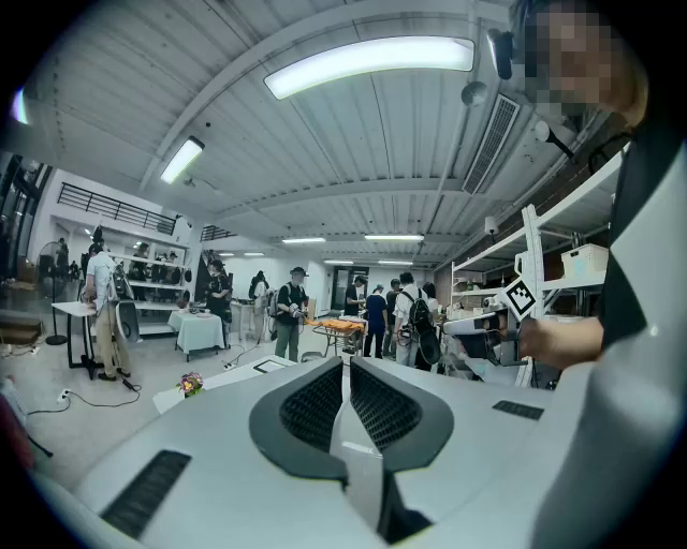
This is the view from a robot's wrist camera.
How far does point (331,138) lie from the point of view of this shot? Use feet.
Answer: The distance between the lens and point (331,138) is 4.8 ft.
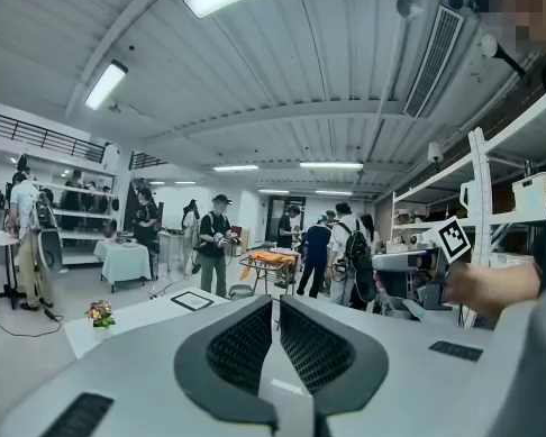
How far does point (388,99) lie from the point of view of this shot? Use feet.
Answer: The distance between the lens and point (388,99) is 5.2 ft.
